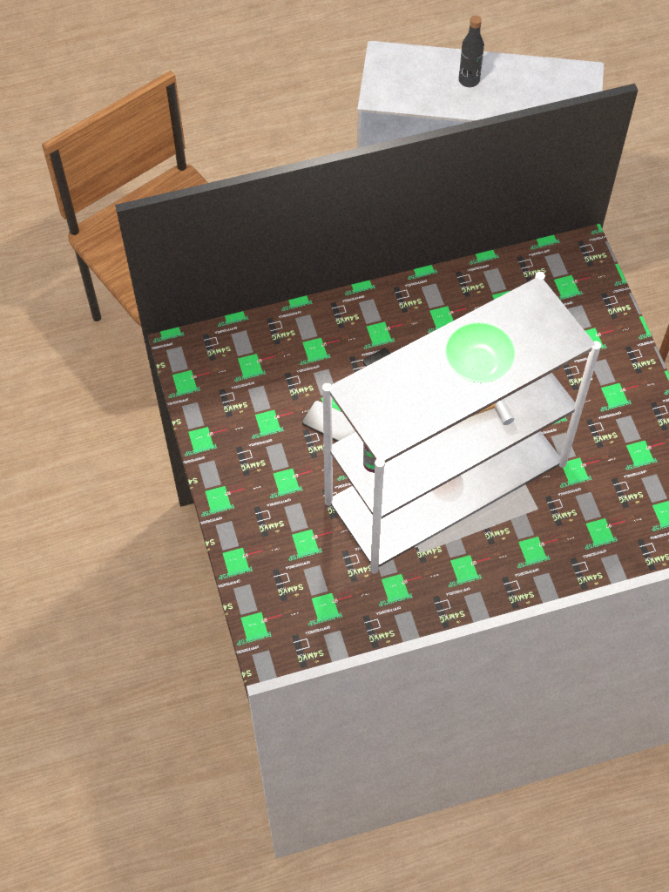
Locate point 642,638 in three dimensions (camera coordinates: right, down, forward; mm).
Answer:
(653, 408, 3189)

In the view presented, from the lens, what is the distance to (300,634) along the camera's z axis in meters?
3.25

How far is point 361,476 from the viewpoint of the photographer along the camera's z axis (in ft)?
10.28

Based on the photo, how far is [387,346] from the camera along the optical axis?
359.4cm

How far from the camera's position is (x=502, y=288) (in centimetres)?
367.1

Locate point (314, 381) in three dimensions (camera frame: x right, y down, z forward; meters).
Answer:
(-0.048, -0.151, 3.548)

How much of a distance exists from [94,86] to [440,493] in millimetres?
2502

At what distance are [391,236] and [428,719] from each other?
112.7 cm

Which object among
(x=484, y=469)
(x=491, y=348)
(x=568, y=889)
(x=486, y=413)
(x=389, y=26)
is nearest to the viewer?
(x=491, y=348)

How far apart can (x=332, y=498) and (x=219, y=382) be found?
0.41 m

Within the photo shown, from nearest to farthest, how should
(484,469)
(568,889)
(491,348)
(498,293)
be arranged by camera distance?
1. (491,348)
2. (484,469)
3. (498,293)
4. (568,889)

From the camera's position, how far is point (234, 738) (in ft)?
13.51

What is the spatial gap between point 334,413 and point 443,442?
1.333ft

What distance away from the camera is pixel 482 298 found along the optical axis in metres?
3.66

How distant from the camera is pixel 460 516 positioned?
3365mm

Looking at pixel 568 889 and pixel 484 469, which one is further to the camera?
pixel 568 889

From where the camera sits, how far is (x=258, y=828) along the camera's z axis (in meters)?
4.00

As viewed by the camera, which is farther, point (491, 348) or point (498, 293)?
point (498, 293)

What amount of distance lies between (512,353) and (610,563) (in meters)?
0.64

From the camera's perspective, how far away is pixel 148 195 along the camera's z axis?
14.480ft

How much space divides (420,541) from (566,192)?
93.4cm

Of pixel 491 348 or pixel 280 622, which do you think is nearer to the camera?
pixel 491 348

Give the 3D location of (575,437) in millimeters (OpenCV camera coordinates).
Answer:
(557, -19, 3476)
